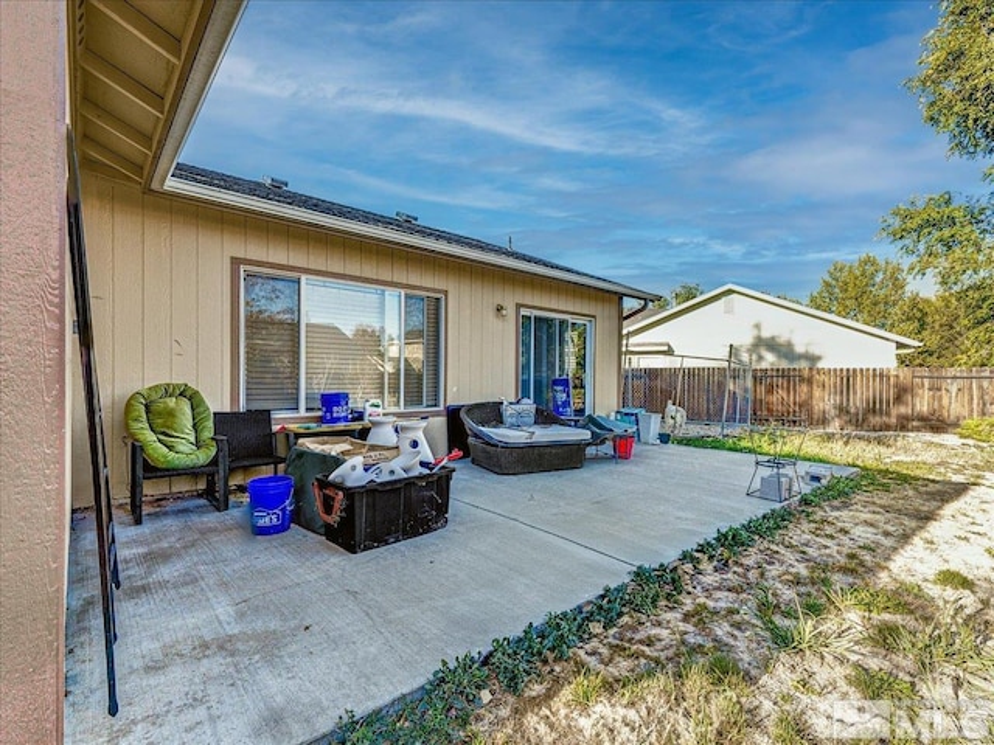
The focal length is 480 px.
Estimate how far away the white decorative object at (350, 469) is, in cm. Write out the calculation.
Endpoints: (329, 482), (364, 458)
Real size ≈ 30.7 cm
Apparent size = sqrt((364 - 329)^2 + (482 - 458)^2) = 42 px
Distance = focal length * real size / apparent size = 480 * 30.7 / 42 = 350.9 cm
